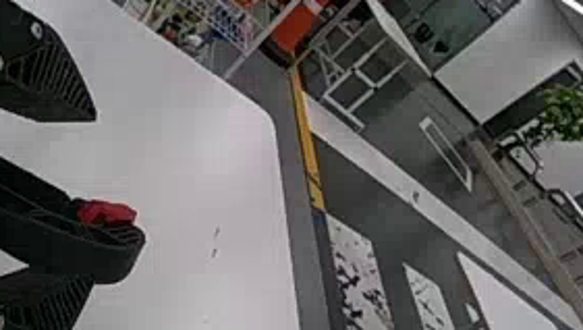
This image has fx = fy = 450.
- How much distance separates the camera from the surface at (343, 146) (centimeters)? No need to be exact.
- 347 cm
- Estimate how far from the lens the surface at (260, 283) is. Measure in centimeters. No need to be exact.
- 58 cm
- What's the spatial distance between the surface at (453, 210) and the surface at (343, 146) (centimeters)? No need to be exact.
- 180 cm
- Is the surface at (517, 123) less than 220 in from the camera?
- no
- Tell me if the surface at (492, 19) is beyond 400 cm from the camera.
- yes
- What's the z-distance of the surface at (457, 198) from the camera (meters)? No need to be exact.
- 5.09 m
